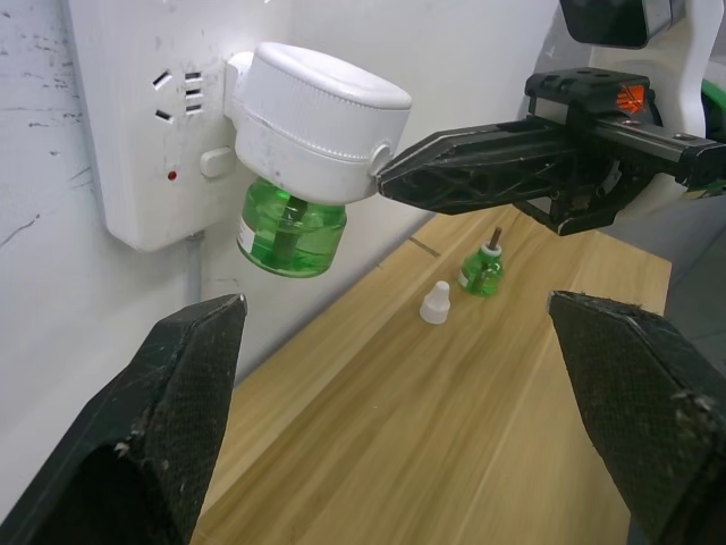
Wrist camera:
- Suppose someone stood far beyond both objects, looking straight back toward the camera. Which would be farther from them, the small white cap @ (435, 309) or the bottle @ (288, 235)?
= the bottle
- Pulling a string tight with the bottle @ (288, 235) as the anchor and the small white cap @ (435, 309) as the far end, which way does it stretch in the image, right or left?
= right
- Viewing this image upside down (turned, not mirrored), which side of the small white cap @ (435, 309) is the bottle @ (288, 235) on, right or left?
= right
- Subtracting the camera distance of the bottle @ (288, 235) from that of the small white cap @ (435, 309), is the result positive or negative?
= positive
